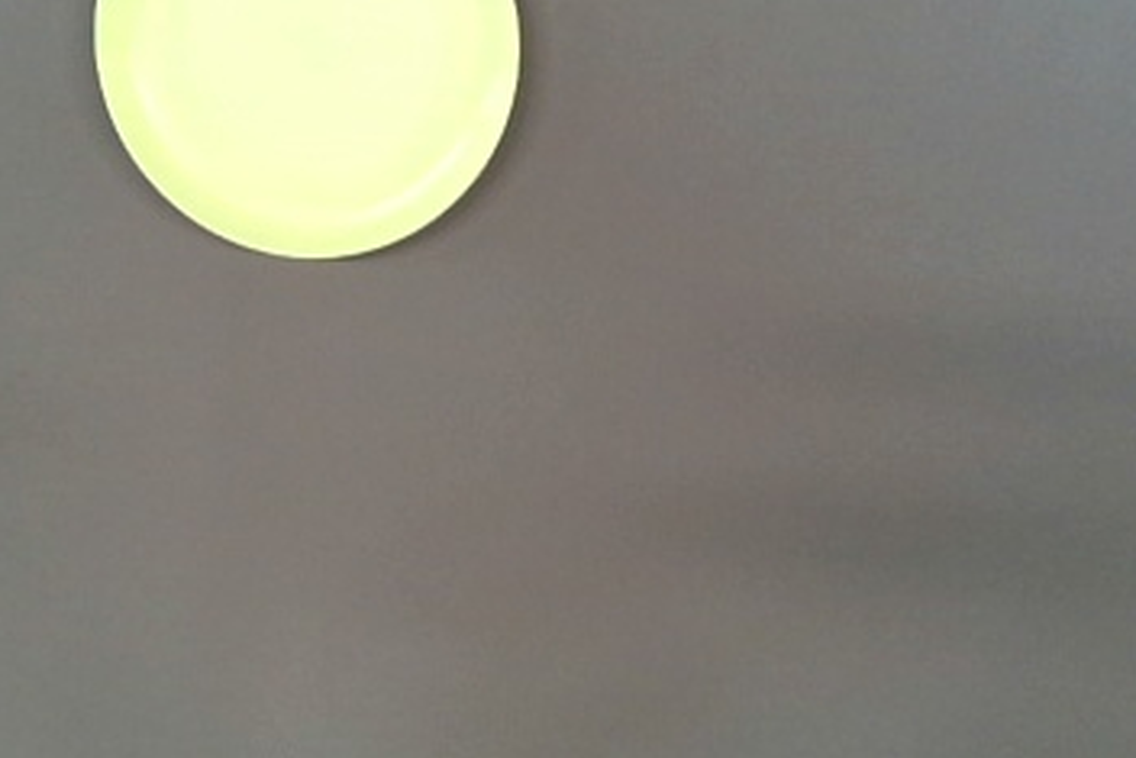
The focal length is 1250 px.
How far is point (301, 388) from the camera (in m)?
0.606
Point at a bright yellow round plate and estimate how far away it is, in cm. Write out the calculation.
Position in the image: (308, 20)
Edges: (95, 40), (517, 40)
Apparent size = 517 - 95 = 422 px
Physical size ≈ 18.6 cm
Distance from the camera = focal length · physical size / apparent size = 1250 · 18.6 / 422 = 55.1 cm
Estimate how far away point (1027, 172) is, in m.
0.567
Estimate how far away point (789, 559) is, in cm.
62.5
